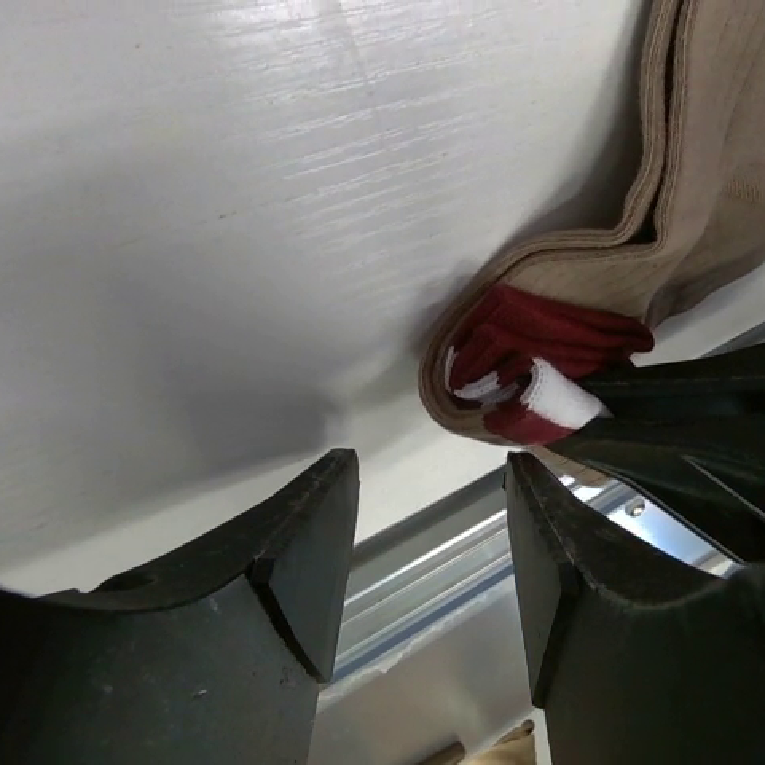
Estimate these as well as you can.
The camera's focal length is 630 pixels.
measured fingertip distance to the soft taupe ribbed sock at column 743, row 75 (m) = 0.109
